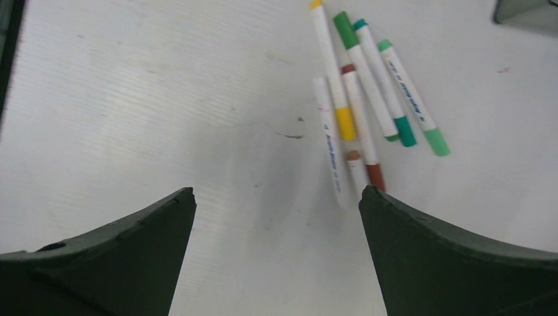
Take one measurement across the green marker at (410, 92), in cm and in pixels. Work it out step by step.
True size ≈ 12.3 cm
Edge pixels: (382, 41), (445, 155)
Apparent size = √((445 - 382)² + (155 - 41)²) = 130 px
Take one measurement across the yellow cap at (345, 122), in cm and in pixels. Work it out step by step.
True size ≈ 3.0 cm
Edge pixels: (342, 108), (349, 140)
Apparent size = √((349 - 342)² + (140 - 108)²) = 33 px
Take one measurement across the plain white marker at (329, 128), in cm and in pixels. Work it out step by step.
True size ≈ 12.4 cm
Edge pixels: (319, 77), (346, 208)
Apparent size = √((346 - 319)² + (208 - 77)²) = 134 px
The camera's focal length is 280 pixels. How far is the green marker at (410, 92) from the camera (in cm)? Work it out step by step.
Depth = focal length · true size / apparent size = 280 · 12.3 / 130 = 26.5 cm
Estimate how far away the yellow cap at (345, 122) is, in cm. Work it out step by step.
Depth = focal length · true size / apparent size = 280 · 3.0 / 33 = 25.5 cm
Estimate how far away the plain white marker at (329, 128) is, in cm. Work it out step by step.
Depth = focal length · true size / apparent size = 280 · 12.4 / 134 = 25.9 cm
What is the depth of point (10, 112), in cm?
23.0
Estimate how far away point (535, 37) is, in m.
0.270
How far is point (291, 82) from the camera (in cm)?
25.1
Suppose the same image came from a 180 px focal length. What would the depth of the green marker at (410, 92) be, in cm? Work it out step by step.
Depth = focal length · true size / apparent size = 180 · 12.3 / 130 = 17.0 cm
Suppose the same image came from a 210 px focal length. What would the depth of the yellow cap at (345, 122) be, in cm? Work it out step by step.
Depth = focal length · true size / apparent size = 210 · 3.0 / 33 = 19.1 cm
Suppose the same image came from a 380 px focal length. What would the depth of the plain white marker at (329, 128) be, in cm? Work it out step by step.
Depth = focal length · true size / apparent size = 380 · 12.4 / 134 = 35.2 cm
